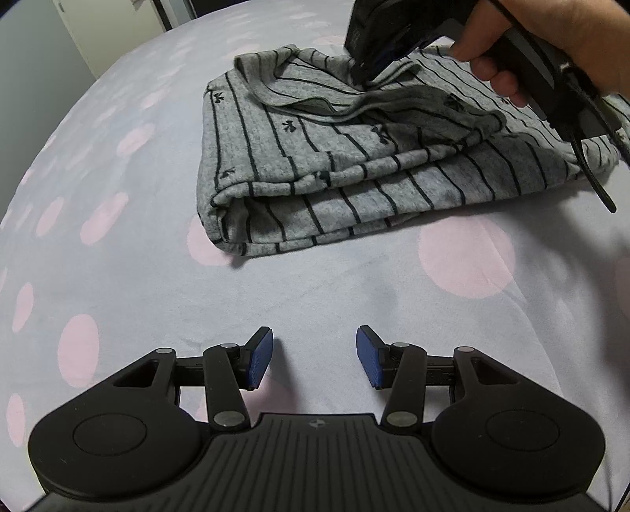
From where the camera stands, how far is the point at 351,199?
0.195m

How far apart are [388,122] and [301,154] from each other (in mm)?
74

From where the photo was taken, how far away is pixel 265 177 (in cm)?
18.6

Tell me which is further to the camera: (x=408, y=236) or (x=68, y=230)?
(x=68, y=230)

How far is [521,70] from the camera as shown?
0.115 metres

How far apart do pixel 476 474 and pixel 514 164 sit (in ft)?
0.692

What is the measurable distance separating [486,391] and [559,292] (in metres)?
0.148

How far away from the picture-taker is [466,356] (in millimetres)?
90

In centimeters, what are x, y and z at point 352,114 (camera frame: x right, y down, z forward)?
(2.8, -12.0, 21.2)

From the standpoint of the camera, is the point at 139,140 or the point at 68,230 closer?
the point at 68,230

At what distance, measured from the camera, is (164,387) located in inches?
2.79

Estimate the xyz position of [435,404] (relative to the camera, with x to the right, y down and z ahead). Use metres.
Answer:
(0.063, 0.074, 0.134)

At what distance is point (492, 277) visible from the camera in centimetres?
16.6

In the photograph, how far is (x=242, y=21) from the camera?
62.3cm

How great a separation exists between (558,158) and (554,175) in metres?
0.018

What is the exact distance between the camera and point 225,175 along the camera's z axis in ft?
0.608

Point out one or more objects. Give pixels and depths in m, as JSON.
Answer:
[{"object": "bed", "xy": [118, 276], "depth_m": 0.216}]

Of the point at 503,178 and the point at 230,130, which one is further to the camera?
the point at 230,130
